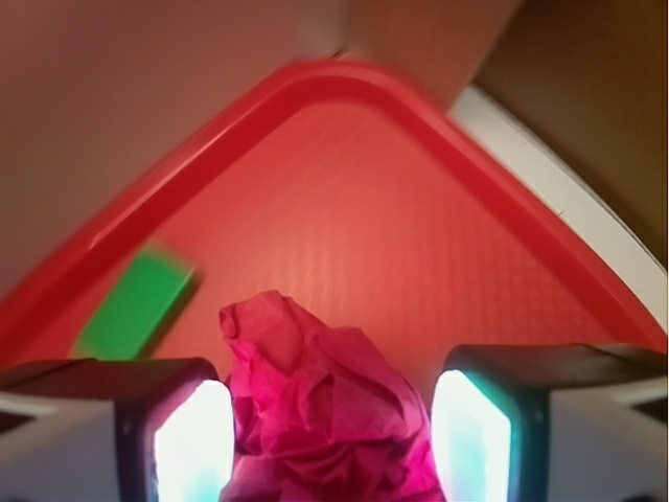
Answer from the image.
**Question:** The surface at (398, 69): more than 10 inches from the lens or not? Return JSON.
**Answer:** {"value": false}

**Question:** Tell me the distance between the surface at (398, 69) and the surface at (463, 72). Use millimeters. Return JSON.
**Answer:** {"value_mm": 41}

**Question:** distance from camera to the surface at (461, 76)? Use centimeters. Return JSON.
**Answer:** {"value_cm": 16.9}

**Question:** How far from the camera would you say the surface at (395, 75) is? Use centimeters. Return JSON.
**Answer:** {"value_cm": 19.1}

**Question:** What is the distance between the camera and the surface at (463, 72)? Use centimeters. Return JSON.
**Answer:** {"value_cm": 16.7}

